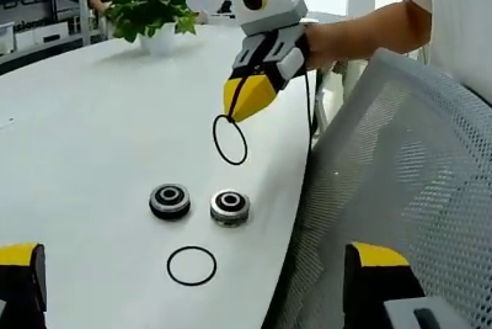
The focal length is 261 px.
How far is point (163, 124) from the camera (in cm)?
46.5
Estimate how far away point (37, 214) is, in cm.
25.3
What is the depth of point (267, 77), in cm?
23.5
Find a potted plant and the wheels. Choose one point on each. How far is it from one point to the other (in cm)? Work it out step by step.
Potted plant: pixel (146, 13), depth ≈ 88.0 cm
Wheels: pixel (170, 202), depth ≈ 26.4 cm
Difference in the image plane ≈ 54.0 cm
Depth difference = 88.0 − 26.4 = 61.6 cm
Distance = √(difference in the image plane² + depth difference²) = √(54.0² + 61.6²) = 81.9 cm
